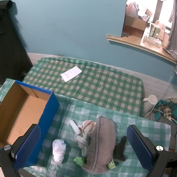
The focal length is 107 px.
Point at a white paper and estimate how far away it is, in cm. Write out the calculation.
Location: (70, 73)
Endpoints: (62, 78), (80, 69)
Size in the image = √((80 − 62)² + (78 − 69)²) = 20 px
Real size ≈ 19.8 cm
Distance = focal length × real size ÷ size in the image = 107 × 19.8 ÷ 20 = 105.9 cm
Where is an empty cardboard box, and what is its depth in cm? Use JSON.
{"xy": [18, 115], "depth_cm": 45.0}
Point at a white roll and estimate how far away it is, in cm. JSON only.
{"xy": [75, 126], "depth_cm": 41.2}
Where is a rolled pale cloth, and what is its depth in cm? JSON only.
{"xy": [87, 126], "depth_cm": 39.1}
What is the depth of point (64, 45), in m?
0.94
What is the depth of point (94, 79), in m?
0.96
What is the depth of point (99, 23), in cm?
63.7
